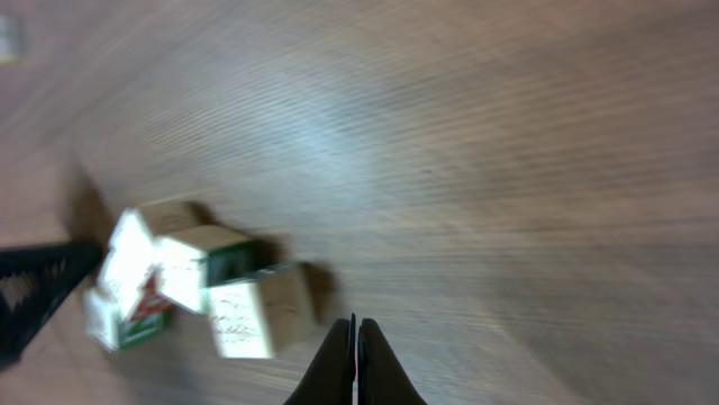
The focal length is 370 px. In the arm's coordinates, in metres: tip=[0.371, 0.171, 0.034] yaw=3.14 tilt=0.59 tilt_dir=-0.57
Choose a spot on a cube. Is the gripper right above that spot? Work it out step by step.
Cube: at (261, 307)
Spot straight below the gripper: (417, 282)
Offset right in the image ≈ -0.051 m
Offset up in the image ≈ -0.011 m
Image right, in the arm's axes = (cos(yaw), sin(yaw)) = (cos(3.14), sin(3.14)) = (-1.000, 0.002)
Image up, in the arm's axes = (-sin(yaw), cos(yaw)) = (-0.002, -1.000)
Move = offset right · image right + offset up · image up = -0.051 · (-1.000, 0.002) + (-0.011) · (-0.002, -1.000) = (0.051, 0.011) m
Target = tip + move = (0.371, 0.171) + (0.051, 0.011) = (0.422, 0.182) m
Length of the move = √(0.051² + 0.011²) = 0.052 m
Lined up (within 0.02 m)? 0.052 ≥ 0.02, so no
